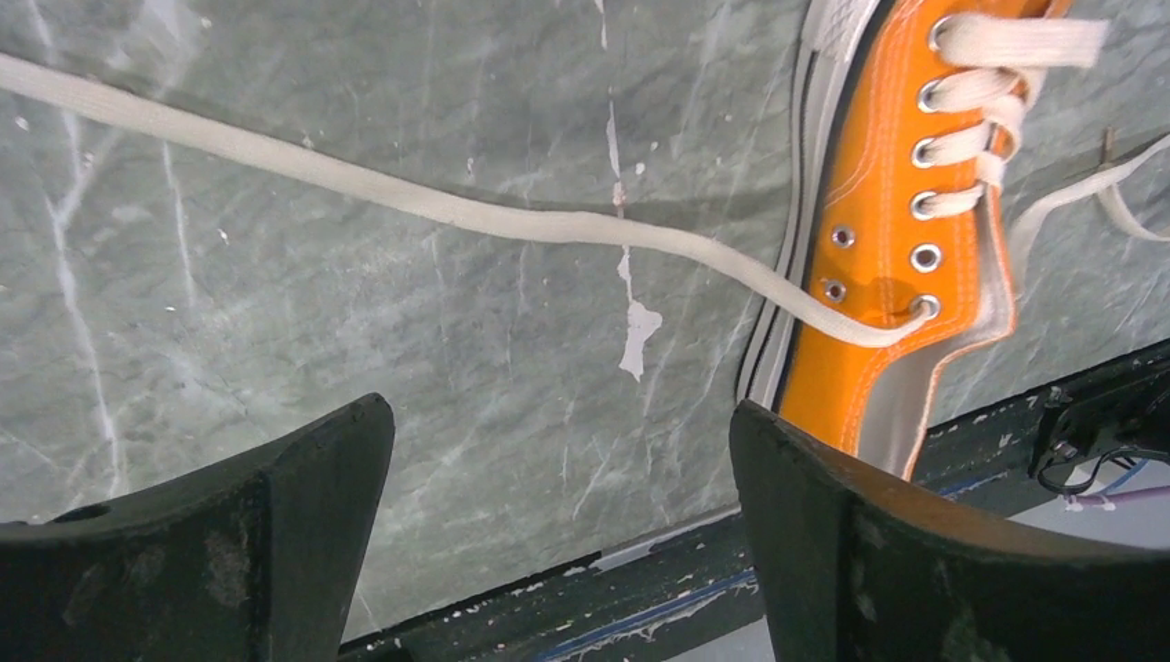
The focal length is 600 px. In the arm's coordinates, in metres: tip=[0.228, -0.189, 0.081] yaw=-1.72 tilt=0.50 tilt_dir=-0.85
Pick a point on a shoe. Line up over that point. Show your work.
Shoe: at (897, 262)
Going straight down, the gripper lands at: (496, 283)
Gap right in the picture ≈ 0.129 m
Gap up in the picture ≈ 0.011 m
Picture right, in the arm's axes = (cos(yaw), sin(yaw)) = (cos(-1.72), sin(-1.72)) = (-0.149, -0.989)
Picture up, in the arm's axes = (-sin(yaw), cos(yaw)) = (0.989, -0.149)
Move = gap right × picture right + gap up × picture up = 0.129 × (-0.149, -0.989) + 0.011 × (0.989, -0.149) = (-0.008, -0.129) m
New position = tip + move = (0.228, -0.189) + (-0.008, -0.129) = (0.220, -0.318) m
Distance to move = √((-0.008)² + (-0.129)²) = 0.129 m
Already lined up (within 0.02 m)? 0.129 ≥ 0.02, so no
